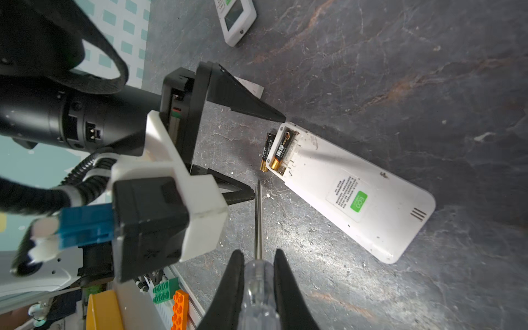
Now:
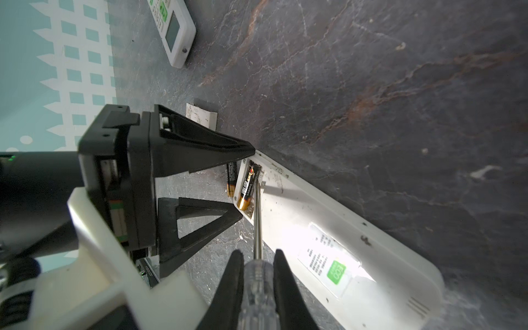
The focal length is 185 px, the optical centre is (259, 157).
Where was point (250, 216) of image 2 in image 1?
[282, 173]
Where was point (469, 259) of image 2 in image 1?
[465, 197]
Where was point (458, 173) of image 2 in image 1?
[466, 137]
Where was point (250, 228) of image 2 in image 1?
[280, 185]
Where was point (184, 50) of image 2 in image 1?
[241, 32]
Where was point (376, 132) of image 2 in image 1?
[409, 108]
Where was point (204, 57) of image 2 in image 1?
[259, 40]
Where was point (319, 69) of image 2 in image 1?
[368, 59]
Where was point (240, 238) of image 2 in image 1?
[267, 196]
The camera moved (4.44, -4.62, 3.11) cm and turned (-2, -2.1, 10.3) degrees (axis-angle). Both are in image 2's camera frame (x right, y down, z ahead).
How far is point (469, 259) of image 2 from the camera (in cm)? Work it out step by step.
In image 1: (465, 197)
Lens distortion: small, but non-square pixels can throw off triangulation
Depth ~ 8.2 cm
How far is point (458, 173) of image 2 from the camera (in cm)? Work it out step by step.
In image 1: (466, 137)
Lens distortion: small
Without the rotation = (466, 137) rotated by (2, 2.1, -10.3) degrees = (476, 90)
Disparity in y = 90 - 173 = -83 px
Pixels from centre = 90 - 157 = -67 px
Depth = (focal length * move down - pixels from centre * move ahead) / disparity = (185 * (-4.62) - (-67) * 3.11) / (-83) = (-854.7 - (-208.37)) / (-83) = -646.33 / (-83) = 7.8 cm
